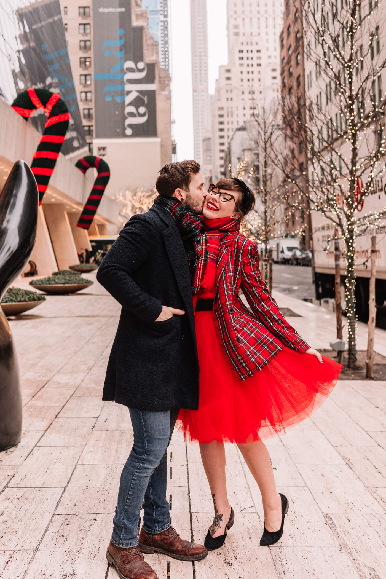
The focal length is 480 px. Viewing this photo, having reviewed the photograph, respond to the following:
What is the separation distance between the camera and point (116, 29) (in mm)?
74938

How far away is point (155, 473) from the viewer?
8.27 feet

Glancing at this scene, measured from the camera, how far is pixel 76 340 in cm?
900

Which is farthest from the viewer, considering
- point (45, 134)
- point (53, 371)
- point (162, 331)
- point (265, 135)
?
point (45, 134)

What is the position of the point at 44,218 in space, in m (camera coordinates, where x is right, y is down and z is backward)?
(-9.95, -4.76, -32.16)

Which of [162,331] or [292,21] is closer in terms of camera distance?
[162,331]

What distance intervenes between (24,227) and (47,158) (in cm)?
1419

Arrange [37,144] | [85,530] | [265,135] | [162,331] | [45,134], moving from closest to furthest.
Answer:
[162,331] < [85,530] < [265,135] < [45,134] < [37,144]

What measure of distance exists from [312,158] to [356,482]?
5.68m

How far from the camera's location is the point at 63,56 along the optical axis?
42.8 metres

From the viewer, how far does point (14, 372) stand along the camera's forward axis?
3820mm

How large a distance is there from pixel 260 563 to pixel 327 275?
1321 cm

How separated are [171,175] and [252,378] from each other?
1112 millimetres

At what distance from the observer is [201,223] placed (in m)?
2.58

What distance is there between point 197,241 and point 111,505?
5.81 ft

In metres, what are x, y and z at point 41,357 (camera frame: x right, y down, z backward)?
(-2.36, 1.06, -7.50)

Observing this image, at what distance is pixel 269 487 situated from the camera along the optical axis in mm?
2598

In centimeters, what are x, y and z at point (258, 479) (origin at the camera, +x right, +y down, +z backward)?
(35, 102, -259)

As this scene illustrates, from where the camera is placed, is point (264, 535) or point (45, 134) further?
point (45, 134)

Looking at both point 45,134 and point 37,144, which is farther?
point 37,144

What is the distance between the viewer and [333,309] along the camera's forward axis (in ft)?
45.8

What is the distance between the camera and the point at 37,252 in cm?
2886

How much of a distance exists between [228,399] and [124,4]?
86.1 metres
